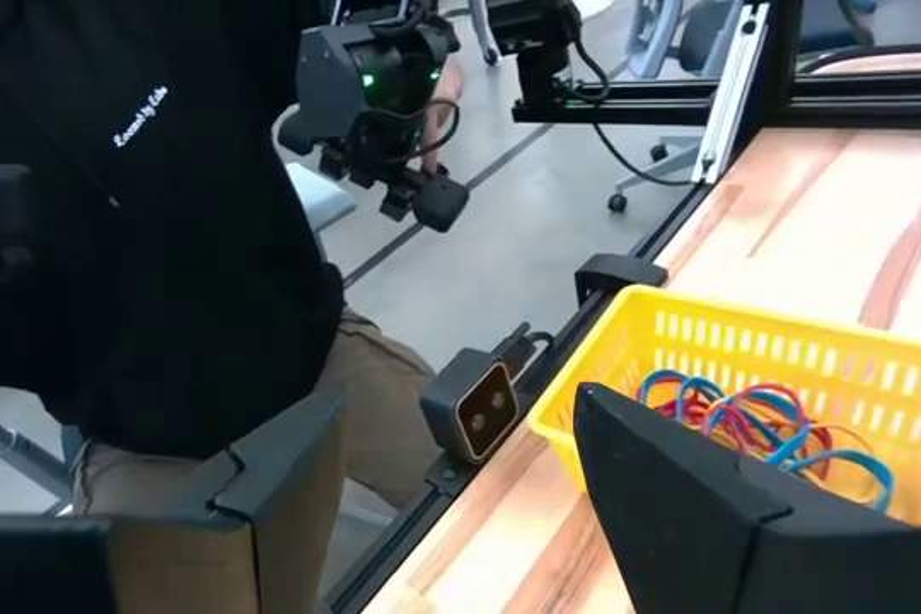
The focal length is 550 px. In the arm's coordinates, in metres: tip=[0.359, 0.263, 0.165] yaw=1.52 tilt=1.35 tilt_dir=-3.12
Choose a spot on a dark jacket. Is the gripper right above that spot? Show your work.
Dark jacket: at (164, 323)
Spot straight below the gripper: below the image
Error right in the image ≈ -0.252 m
Error up in the image ≈ 0.281 m
Image right, in the arm's axes = (cos(yaw), sin(yaw)) = (cos(1.52), sin(1.52)) = (0.051, 0.999)
Image up, in the arm's axes = (-sin(yaw), cos(yaw)) = (-0.999, 0.051)
Move = error right × image right + error up × image up = -0.252 × (0.051, 0.999) + 0.281 × (-0.999, 0.051) = (-0.294, -0.237) m
New position = tip + move = (0.359, 0.263) + (-0.294, -0.237) = (0.065, 0.026) m
Length of the move = √((-0.294)² + (-0.237)²) = 0.378 m
Lined up (within 0.02 m)? 0.378 ≥ 0.02, so no
